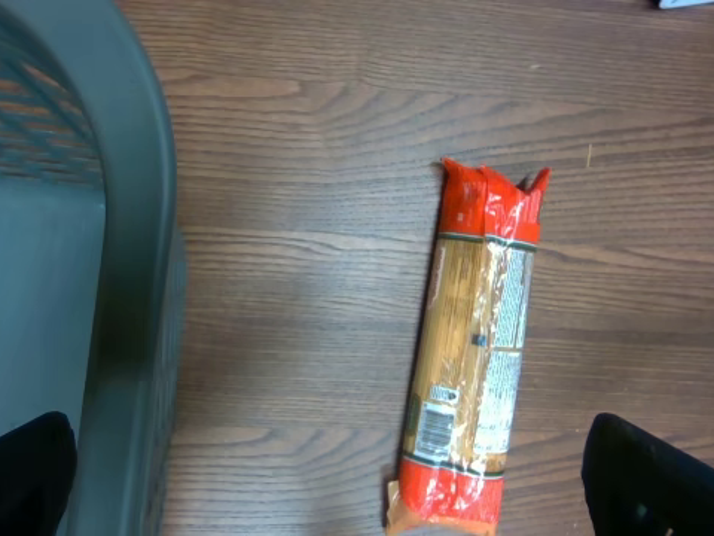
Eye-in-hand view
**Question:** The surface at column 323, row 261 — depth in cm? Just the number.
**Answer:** 39.7

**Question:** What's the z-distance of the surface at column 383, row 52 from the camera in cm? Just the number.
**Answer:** 40.3

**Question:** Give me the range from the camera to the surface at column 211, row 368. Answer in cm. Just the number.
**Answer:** 38.5

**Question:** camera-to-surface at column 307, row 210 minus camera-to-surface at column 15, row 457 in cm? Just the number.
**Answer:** 32.0

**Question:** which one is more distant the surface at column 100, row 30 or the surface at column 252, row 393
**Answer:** surface at column 252, row 393

